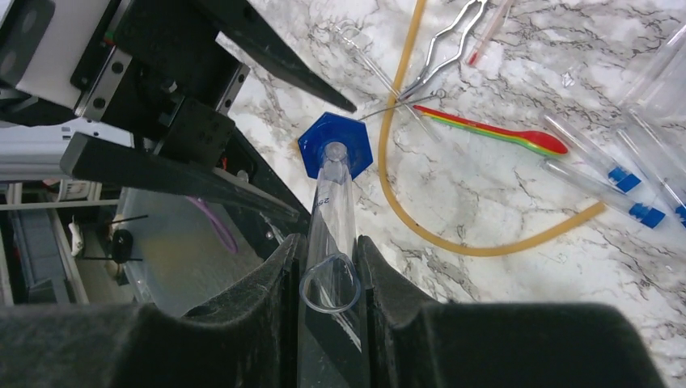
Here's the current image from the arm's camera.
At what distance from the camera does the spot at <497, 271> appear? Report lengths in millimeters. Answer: 313 mm
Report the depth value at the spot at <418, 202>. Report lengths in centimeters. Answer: 36.0 cm
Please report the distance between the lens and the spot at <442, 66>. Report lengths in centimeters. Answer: 33.3 cm
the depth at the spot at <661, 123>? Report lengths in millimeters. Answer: 238 mm
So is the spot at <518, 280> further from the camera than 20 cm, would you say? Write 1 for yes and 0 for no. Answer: 1
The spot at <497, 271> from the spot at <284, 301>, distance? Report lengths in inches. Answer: 10.7 in
